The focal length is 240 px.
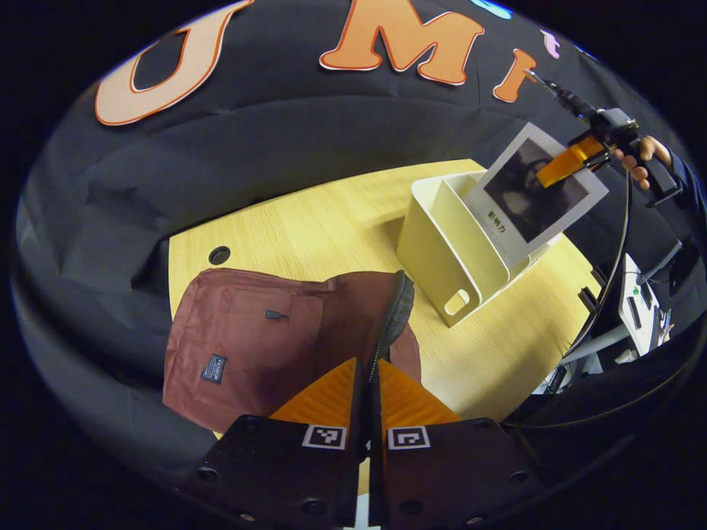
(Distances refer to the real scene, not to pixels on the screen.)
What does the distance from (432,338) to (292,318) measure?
0.268 m

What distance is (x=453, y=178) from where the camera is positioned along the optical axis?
1.401ft

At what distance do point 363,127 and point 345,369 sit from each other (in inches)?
22.23

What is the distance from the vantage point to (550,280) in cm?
52.7

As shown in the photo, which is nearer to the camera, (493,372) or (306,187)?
(493,372)

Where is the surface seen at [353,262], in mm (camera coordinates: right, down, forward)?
(-1, -6, 510)

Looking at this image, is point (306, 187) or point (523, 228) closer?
point (523, 228)

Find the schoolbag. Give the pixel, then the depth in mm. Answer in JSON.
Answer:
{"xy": [244, 346], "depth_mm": 316}

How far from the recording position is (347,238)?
0.547 m

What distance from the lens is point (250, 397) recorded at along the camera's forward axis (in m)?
0.268

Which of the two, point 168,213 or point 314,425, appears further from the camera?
point 168,213

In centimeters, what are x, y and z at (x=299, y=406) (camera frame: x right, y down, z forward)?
(-2.4, 7.1, 8.4)

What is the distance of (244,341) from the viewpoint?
0.320 m

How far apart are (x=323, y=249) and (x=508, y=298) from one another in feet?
1.540

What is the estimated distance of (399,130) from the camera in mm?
532

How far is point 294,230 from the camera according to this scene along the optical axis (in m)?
0.551

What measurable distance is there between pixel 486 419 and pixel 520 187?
395mm

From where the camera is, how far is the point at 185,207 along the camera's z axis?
0.447 metres
